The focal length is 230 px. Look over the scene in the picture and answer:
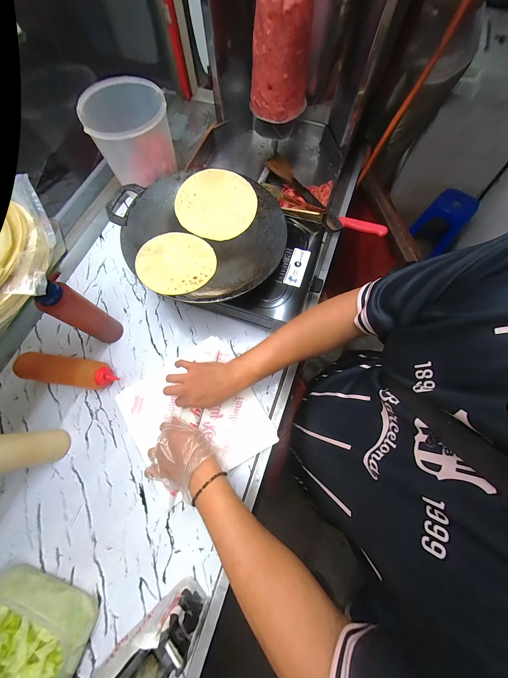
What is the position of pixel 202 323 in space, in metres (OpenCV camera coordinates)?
(-0.129, -0.038, 0.561)

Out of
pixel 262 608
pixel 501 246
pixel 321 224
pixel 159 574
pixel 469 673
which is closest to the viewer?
pixel 469 673

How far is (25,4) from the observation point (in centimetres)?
76.7

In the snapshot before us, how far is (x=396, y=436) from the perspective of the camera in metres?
0.246

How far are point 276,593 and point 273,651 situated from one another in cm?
4.6

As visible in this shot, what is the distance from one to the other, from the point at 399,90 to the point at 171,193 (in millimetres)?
1640

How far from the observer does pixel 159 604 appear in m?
0.382

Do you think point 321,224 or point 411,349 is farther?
point 321,224

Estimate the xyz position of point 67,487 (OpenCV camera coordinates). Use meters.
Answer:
(-0.375, 0.298, 0.453)

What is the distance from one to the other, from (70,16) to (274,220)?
3.672 ft

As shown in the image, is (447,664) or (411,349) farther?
(411,349)

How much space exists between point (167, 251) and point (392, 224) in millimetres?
685

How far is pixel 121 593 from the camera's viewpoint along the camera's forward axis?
15.65 inches

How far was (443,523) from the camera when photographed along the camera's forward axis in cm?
16.9

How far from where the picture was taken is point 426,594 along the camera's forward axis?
0.162m

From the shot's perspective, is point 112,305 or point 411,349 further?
point 112,305

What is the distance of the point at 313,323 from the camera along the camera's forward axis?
0.379m

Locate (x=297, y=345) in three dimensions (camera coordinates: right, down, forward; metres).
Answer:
(0.074, 0.011, 0.388)

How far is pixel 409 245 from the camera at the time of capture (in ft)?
2.215

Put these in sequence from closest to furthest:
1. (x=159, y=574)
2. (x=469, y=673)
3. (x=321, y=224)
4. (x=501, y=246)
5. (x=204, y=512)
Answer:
(x=469, y=673), (x=501, y=246), (x=204, y=512), (x=159, y=574), (x=321, y=224)

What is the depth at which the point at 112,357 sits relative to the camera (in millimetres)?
535

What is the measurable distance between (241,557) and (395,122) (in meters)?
0.977

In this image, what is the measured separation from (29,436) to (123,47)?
1.285m
